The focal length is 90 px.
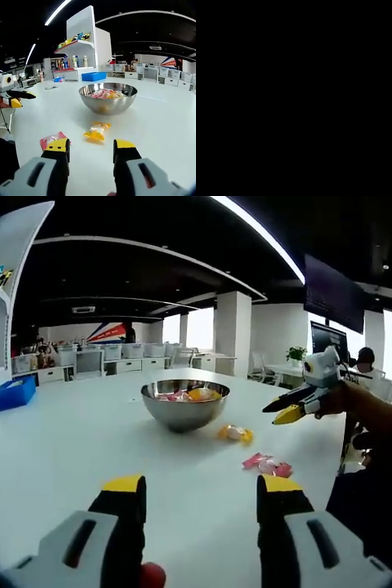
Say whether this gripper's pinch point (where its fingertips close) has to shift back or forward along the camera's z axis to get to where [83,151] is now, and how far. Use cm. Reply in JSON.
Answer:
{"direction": "forward", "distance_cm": 3.3}

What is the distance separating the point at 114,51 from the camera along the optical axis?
5.692m

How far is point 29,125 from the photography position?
0.230 m

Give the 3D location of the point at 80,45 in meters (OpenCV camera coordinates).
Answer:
(-0.234, -0.735, 1.024)

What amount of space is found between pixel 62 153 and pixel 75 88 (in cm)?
67.4

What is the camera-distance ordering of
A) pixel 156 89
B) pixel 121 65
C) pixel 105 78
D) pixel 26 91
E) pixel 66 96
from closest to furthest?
pixel 26 91
pixel 66 96
pixel 156 89
pixel 105 78
pixel 121 65

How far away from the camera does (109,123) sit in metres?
0.258

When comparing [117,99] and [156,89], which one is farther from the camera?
[156,89]

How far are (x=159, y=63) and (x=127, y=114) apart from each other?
26.096 ft

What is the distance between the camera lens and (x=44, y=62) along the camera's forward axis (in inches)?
221.31

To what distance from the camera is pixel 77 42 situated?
90.3cm

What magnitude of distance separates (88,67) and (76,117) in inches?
37.41

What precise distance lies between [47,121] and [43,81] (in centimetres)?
149.4

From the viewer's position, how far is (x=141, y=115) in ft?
0.923

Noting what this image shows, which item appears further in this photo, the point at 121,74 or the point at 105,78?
the point at 121,74

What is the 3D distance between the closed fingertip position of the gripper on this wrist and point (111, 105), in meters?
0.103

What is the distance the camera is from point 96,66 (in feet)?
4.001

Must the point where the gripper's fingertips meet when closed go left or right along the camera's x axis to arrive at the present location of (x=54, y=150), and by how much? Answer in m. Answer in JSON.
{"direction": "left", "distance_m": 0.039}

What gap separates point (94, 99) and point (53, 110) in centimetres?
22.9

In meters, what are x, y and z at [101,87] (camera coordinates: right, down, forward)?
(0.016, -0.046, 0.381)

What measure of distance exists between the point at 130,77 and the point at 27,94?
2429mm

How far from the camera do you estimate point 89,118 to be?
0.285 m

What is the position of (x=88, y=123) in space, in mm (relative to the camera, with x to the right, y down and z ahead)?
(-29, 81, 260)

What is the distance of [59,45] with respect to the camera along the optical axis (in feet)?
3.926

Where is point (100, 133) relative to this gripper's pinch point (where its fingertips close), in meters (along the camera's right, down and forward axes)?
(0.005, 0.030, 0.068)

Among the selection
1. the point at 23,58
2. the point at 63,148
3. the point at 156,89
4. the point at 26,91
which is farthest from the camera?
the point at 23,58
